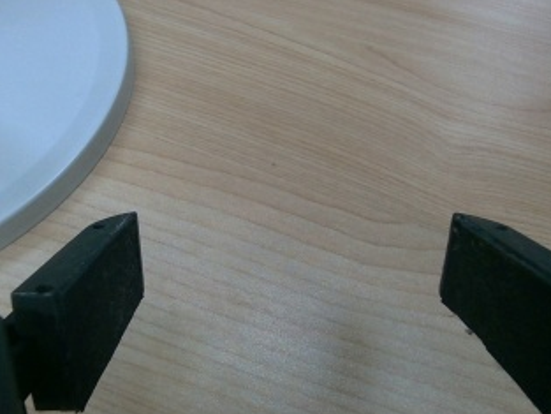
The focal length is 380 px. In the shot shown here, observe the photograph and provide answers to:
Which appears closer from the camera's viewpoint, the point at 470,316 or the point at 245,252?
the point at 470,316

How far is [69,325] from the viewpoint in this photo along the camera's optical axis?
63 millimetres

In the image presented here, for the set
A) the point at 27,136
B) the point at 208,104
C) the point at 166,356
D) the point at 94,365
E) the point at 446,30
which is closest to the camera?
the point at 94,365

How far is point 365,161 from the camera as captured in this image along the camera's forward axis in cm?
16.5

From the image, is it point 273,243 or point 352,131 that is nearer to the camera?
point 273,243

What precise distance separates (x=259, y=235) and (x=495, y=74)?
15.2cm

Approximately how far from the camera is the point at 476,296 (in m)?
0.085

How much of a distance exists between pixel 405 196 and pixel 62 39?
16.5 centimetres

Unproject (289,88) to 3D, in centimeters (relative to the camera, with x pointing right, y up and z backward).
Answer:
(0.6, 5.5, -18.0)

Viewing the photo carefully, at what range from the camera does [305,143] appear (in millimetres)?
166

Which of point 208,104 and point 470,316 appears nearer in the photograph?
point 470,316

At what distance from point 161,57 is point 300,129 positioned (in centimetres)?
7.7

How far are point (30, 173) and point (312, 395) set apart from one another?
124 millimetres

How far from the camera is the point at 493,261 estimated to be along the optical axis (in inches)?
3.12

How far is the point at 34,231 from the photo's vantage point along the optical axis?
13.4 centimetres

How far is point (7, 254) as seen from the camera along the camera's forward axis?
12.9 centimetres

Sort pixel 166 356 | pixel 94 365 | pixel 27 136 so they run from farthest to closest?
pixel 27 136, pixel 166 356, pixel 94 365

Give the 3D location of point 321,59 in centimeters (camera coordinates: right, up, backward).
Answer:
(2.3, 7.4, -19.3)

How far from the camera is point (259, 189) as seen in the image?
6.02 inches

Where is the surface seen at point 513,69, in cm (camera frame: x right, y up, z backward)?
(12.3, 7.1, -20.3)

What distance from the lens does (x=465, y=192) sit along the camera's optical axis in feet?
0.533

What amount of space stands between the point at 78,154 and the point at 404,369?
0.137m

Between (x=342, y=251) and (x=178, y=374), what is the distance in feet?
0.232
